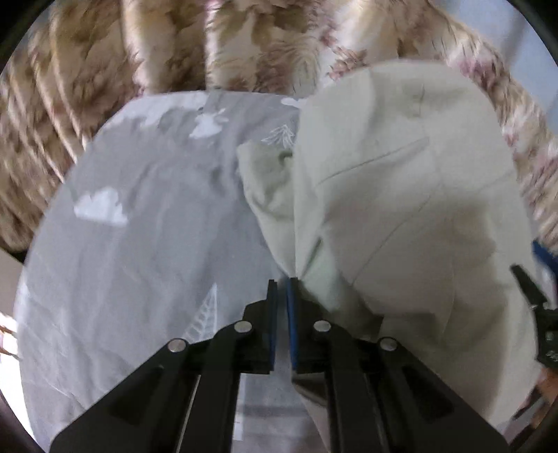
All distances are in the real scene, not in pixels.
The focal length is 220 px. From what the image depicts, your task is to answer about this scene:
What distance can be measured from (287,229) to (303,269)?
0.036 metres

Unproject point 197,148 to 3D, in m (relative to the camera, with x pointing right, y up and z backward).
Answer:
(-0.079, 0.078, -0.189)

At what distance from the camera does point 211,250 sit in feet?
0.464

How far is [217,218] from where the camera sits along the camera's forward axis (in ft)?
0.505

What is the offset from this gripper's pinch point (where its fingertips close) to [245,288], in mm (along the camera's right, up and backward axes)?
(-21, -3, -1)

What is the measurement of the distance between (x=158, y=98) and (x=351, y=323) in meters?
0.355

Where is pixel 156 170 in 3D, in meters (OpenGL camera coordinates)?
(-0.113, 0.054, -0.171)

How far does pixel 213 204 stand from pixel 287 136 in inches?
4.31

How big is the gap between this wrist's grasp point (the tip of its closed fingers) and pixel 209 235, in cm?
5.9

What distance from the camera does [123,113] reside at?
221 millimetres

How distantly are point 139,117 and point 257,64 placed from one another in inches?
8.13

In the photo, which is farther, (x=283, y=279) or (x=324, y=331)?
(x=283, y=279)

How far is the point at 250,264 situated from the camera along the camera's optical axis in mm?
140

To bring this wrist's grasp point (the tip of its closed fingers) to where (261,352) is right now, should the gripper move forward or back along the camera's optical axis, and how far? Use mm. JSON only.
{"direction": "back", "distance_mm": 64}

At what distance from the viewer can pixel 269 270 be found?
13.9cm

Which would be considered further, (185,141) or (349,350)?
(185,141)

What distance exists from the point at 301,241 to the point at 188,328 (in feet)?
0.287

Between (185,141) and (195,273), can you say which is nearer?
(195,273)

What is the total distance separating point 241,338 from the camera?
0.230ft

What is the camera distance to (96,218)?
0.140 m

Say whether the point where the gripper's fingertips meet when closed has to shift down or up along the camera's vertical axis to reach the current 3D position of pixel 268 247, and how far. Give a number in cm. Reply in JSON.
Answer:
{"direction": "up", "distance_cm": 2.1}

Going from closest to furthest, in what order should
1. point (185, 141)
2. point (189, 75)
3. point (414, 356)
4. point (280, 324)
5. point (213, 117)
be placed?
point (414, 356) < point (280, 324) < point (185, 141) < point (213, 117) < point (189, 75)

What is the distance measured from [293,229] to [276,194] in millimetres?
29

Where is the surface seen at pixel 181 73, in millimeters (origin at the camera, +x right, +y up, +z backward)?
(-171, 273, -275)

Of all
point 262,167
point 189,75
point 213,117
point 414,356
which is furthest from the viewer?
point 189,75

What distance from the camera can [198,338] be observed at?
11.2 centimetres

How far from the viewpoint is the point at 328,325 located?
0.245 ft
